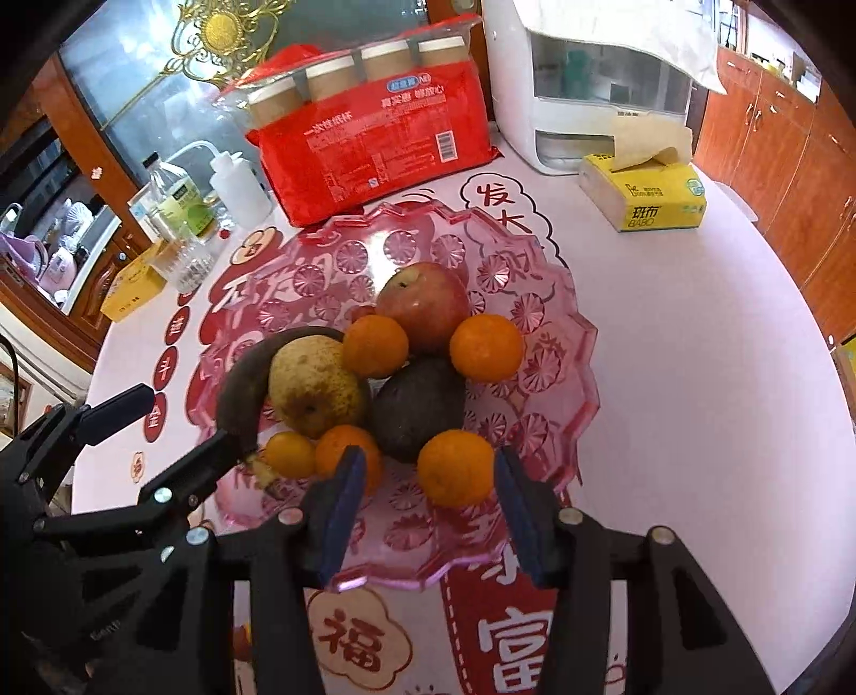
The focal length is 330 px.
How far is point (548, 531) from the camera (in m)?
0.07
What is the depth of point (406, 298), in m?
0.21
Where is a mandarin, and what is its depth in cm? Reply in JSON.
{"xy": [456, 468], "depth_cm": 14.9}
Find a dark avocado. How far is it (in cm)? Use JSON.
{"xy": [418, 409], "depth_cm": 18.2}
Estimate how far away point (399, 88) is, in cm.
25.7
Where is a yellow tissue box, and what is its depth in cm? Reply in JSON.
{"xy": [642, 198], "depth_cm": 24.5}
